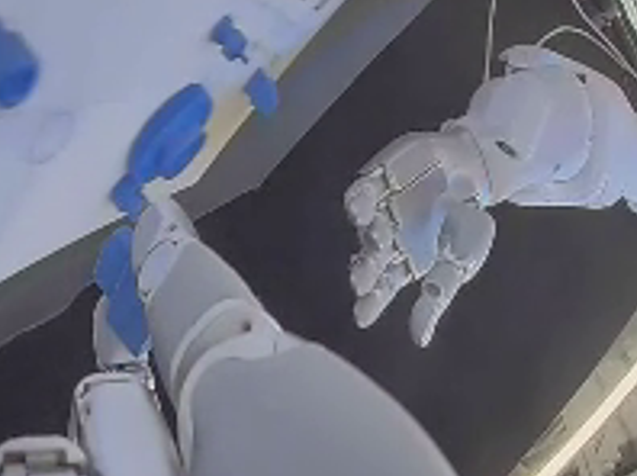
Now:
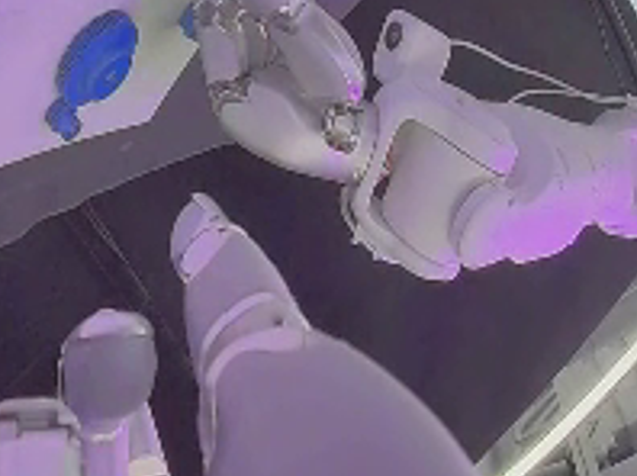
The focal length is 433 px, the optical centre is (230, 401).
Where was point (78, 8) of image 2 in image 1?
[164, 84]
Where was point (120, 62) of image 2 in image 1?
[195, 138]
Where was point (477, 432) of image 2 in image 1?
[493, 463]
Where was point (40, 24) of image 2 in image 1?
[124, 103]
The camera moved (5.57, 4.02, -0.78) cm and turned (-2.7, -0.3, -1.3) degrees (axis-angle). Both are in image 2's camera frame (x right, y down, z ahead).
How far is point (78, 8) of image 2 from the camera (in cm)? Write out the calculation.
Same point in image 1: (164, 84)
Lens distortion: too large to triangulate
Depth ≈ 19.9 cm
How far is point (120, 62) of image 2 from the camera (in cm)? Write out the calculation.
Same point in image 1: (195, 138)
Lens distortion: too large to triangulate
Depth ≈ 24.7 cm
